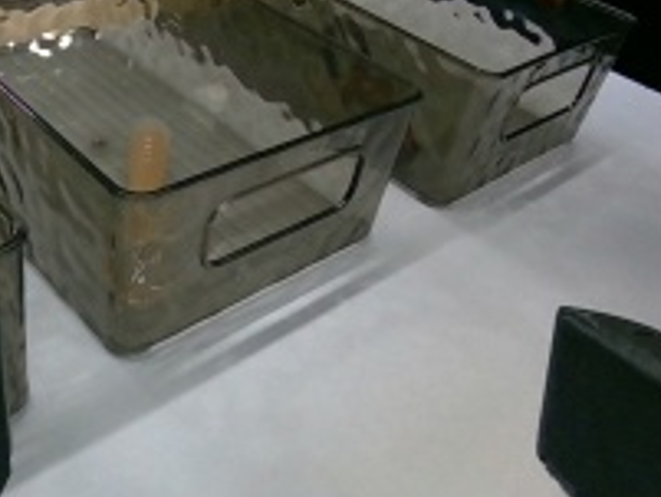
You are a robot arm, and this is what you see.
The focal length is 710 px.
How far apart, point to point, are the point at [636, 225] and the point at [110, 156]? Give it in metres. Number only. 0.285
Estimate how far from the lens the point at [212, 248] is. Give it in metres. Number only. 0.317
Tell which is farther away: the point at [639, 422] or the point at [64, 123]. point at [64, 123]
